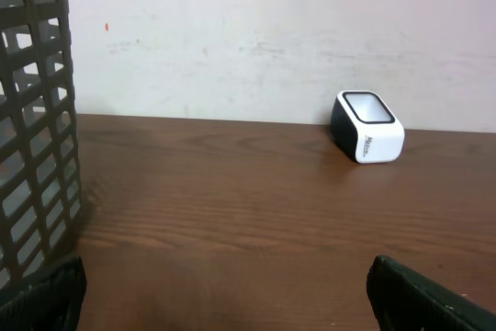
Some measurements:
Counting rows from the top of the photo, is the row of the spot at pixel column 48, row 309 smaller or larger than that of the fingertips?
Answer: larger
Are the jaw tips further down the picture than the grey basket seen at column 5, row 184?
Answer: yep
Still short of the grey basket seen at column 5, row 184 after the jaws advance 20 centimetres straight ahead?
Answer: nope
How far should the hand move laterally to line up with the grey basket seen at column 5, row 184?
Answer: 13.3 centimetres to the left
